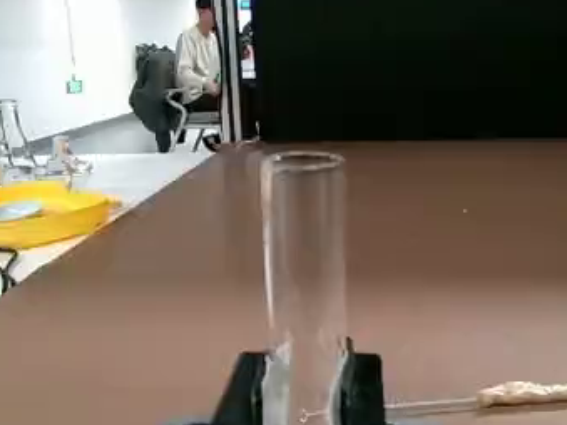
Can you tell how far point column 311, row 133 is from the camera? Give it in cm.
Answer: approx. 130.6 centimeters
How distant is point column 255, row 390 from point column 311, row 133? Give it in cm.
Answer: approx. 118.8 centimeters
How far does point column 477, row 188 lie from the point of view of this shot? Give it in cm.
Answer: approx. 85.3 centimeters
What's the range from the camera to point column 462, row 348? Give it in cm.
Answer: approx. 42.8 centimeters
How far apart are point column 515, row 225 and point column 477, row 188 in real space, point to point? Give it in cm.
Answer: approx. 17.8 centimeters
Can you measure point column 462, row 348 to point column 102, row 199? Give it in cm.
Answer: approx. 50.8 centimeters
What's the camera depth reading for point column 517, row 128? Give it in cm.
Answer: approx. 122.7 centimeters
